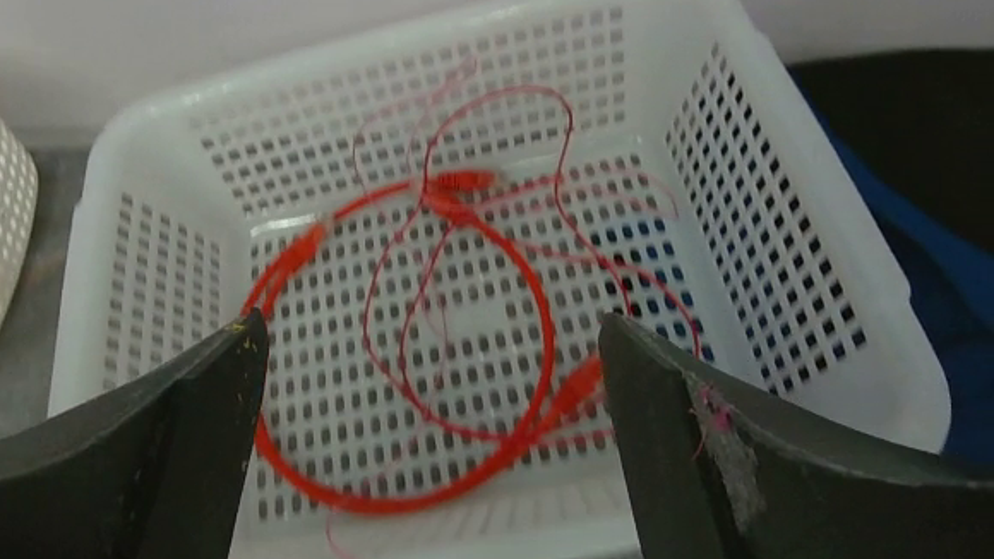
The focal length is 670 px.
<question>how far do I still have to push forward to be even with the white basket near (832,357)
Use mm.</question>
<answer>59 mm.</answer>
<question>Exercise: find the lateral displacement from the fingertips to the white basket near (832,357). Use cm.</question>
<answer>Right: 16.3 cm.</answer>
